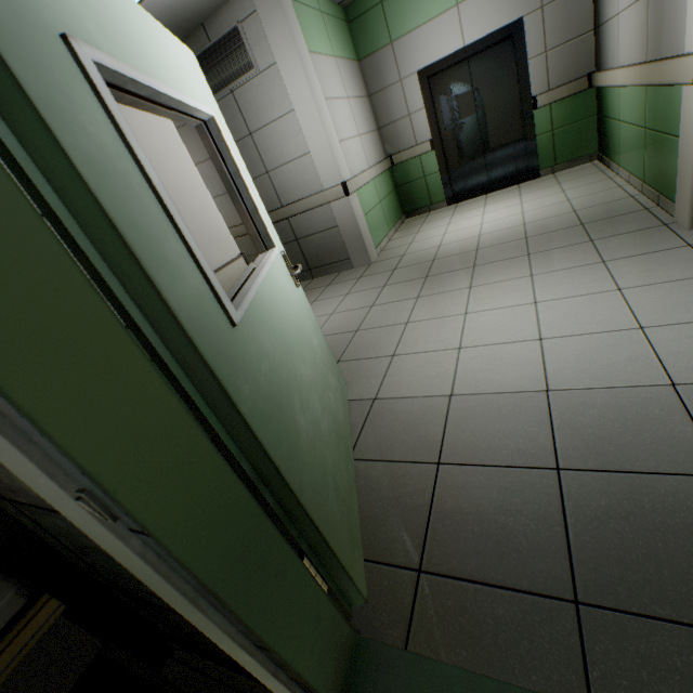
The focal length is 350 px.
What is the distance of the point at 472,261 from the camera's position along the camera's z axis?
3.70m

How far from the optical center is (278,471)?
0.94m

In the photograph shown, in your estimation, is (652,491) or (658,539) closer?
(658,539)

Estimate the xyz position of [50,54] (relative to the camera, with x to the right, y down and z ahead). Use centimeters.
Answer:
(-54, -53, 63)

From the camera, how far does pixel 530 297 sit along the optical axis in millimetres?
2672

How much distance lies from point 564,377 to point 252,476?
1714 millimetres

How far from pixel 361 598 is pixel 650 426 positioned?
1.37 metres

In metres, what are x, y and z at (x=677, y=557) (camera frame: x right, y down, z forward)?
(1.03, 0.65, 1.07)

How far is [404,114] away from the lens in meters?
5.83

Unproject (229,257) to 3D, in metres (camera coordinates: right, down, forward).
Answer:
(-0.66, -0.51, 1.96)

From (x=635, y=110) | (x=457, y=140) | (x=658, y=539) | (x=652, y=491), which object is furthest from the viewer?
(x=457, y=140)

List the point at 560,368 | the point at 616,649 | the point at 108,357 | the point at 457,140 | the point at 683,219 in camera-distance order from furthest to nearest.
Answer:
the point at 457,140 → the point at 683,219 → the point at 560,368 → the point at 616,649 → the point at 108,357

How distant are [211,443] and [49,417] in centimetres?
31

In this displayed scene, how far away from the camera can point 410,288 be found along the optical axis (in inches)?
146

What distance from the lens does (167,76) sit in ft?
3.87

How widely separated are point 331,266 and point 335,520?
4473mm

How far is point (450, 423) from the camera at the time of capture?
1877 mm

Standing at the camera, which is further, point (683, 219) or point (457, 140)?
point (457, 140)

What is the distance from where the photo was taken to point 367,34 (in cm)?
541

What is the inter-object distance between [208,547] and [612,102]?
5973mm

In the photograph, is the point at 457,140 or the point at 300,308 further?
the point at 457,140

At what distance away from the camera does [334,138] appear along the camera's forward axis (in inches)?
174

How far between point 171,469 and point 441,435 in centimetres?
145
